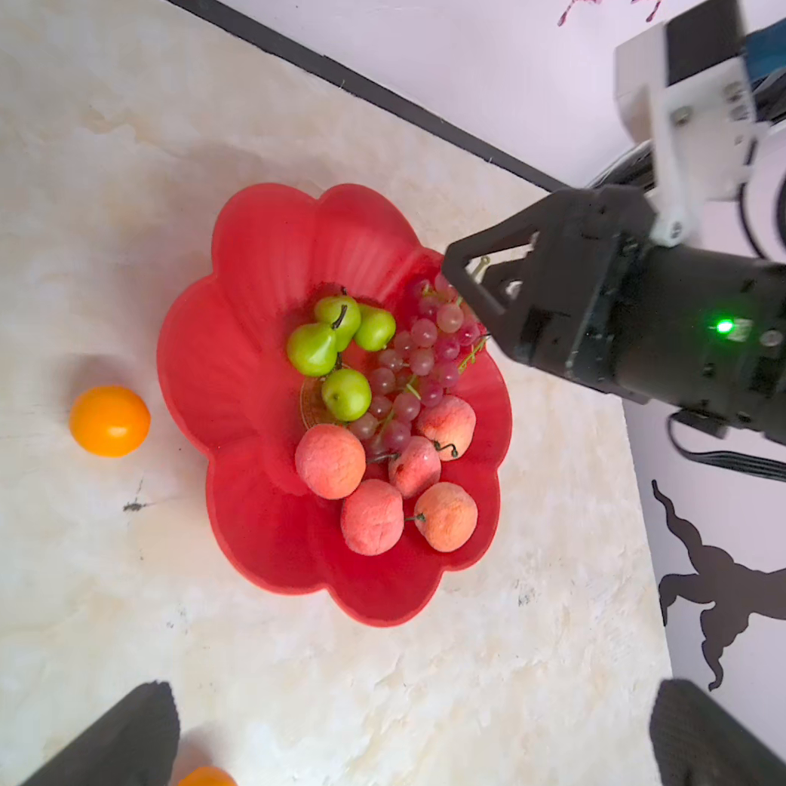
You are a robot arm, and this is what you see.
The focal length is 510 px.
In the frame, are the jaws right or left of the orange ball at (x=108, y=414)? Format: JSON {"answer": "right"}
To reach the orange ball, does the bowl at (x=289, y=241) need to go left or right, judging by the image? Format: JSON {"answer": "left"}
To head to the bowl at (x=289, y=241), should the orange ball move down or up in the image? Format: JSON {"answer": "up"}
